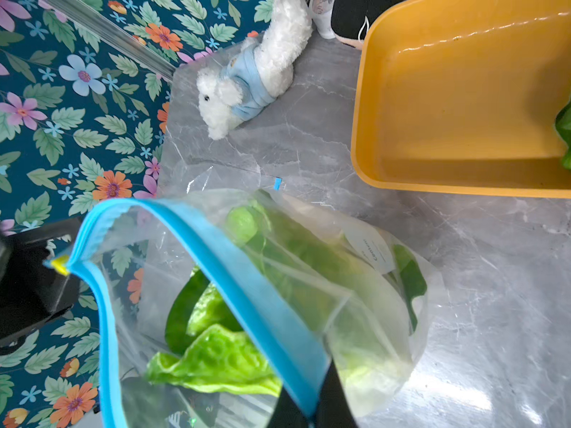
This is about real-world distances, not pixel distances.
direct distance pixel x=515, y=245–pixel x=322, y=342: 324 millimetres.
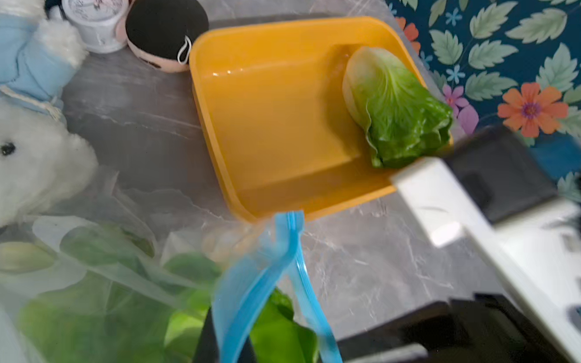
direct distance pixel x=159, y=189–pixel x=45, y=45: 185 millimetres.
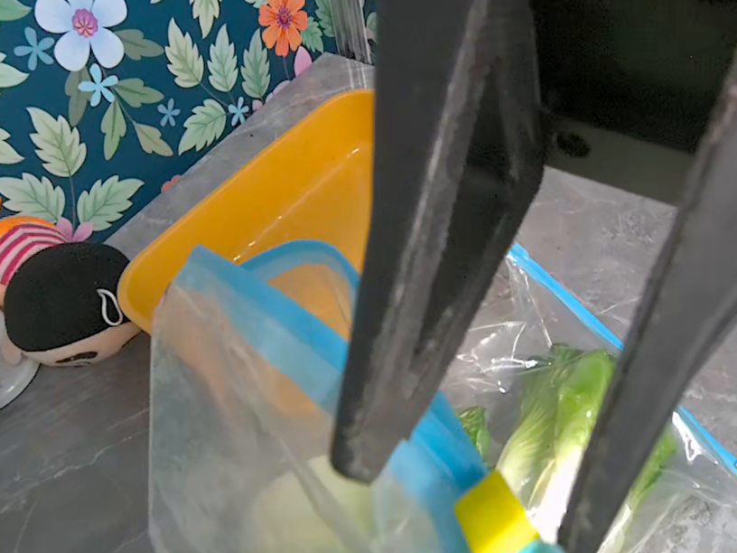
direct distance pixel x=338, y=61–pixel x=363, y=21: 72 millimetres.
